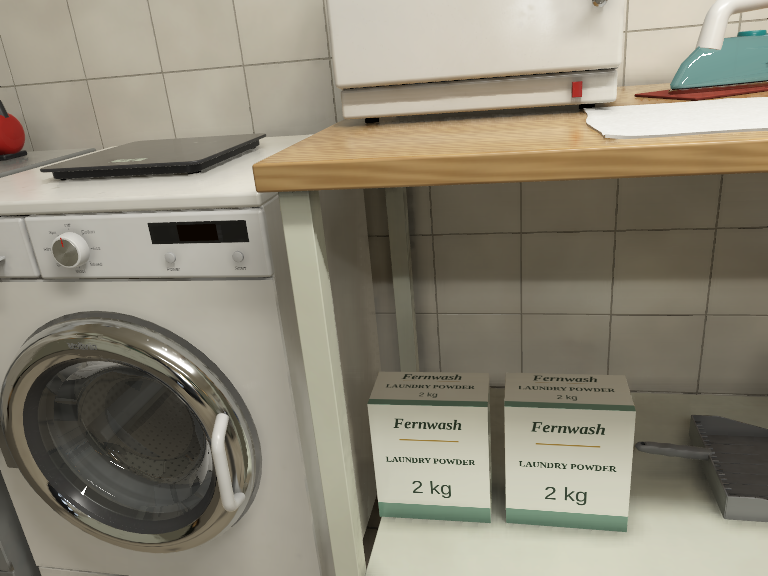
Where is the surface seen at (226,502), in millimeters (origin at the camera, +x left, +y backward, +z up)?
(236, -927, -322)

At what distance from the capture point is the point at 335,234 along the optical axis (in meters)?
1.160

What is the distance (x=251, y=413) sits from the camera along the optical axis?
38.15 inches

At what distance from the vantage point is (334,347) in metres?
0.848

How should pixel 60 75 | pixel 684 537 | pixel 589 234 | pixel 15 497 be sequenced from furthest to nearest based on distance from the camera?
pixel 60 75 > pixel 589 234 > pixel 15 497 > pixel 684 537

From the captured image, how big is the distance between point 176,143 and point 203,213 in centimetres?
41.8

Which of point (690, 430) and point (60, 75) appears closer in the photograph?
point (690, 430)

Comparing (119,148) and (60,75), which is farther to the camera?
(60,75)

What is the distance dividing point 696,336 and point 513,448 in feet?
2.079

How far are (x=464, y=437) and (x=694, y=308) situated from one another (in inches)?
26.86

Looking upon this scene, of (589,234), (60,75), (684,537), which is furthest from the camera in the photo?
(60,75)

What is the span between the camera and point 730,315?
4.465 feet

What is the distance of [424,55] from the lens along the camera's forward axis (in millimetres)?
901

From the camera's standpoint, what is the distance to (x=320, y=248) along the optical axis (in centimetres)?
79.1

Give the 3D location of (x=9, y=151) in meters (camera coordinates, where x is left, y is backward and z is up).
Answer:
(0.825, -1.360, 0.301)

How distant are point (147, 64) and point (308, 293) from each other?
917mm

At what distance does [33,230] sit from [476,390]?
73.7 centimetres

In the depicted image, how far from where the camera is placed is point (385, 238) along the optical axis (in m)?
1.455

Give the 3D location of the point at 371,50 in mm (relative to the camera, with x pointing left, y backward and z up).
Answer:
(18, -913, 351)

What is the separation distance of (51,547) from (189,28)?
1107 mm

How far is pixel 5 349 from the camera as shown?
1.023m

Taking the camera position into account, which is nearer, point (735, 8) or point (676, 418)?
point (735, 8)

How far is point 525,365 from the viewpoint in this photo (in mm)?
1506
